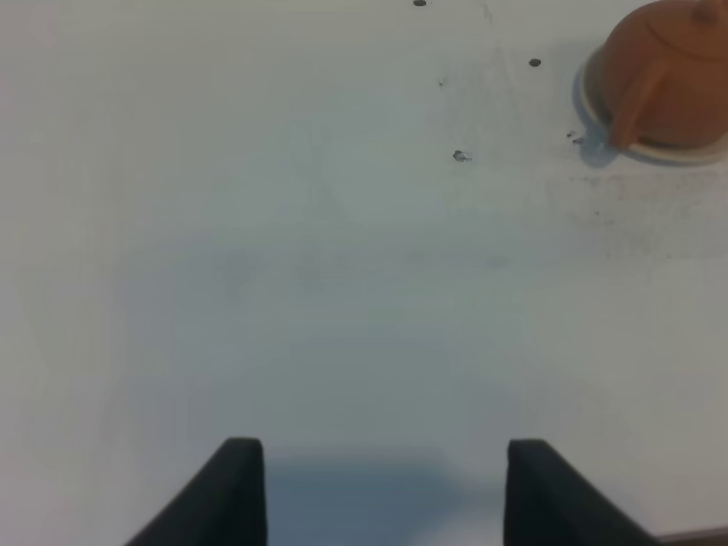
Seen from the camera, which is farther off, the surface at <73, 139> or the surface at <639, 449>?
the surface at <73, 139>
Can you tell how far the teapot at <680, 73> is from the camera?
approx. 39.7 cm
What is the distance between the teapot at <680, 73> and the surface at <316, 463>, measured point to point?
approx. 27.9 cm
